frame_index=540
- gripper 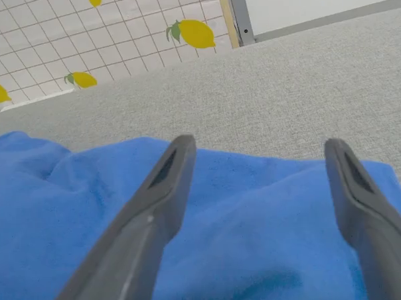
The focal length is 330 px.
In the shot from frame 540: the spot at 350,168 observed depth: 8.8 centimeters.
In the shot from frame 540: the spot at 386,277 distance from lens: 6.1 centimeters.
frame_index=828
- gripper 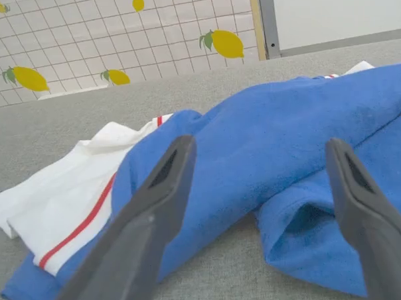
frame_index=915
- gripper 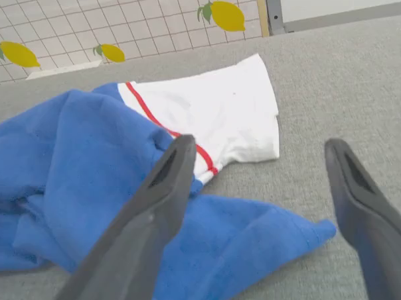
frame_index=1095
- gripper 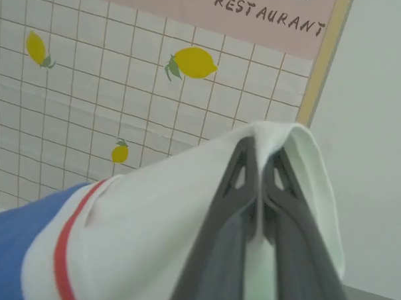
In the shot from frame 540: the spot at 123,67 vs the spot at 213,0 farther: The spot at 123,67.
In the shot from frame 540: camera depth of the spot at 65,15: 81.0 centimeters.
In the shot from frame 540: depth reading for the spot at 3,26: 82.7 centimeters.
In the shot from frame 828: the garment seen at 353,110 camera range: 18.7 centimeters.
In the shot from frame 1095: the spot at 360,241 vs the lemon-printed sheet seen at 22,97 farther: The spot at 360,241.
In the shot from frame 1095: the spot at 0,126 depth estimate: 68.2 centimeters.
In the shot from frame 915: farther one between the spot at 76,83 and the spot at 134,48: The spot at 134,48.
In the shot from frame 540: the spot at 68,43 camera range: 85.9 centimeters.
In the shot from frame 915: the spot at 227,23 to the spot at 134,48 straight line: 26.5 centimeters.
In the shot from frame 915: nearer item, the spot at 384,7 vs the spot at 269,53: The spot at 269,53.
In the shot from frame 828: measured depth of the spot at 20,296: 20.0 centimeters.
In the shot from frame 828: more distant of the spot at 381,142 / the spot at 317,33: The spot at 317,33.
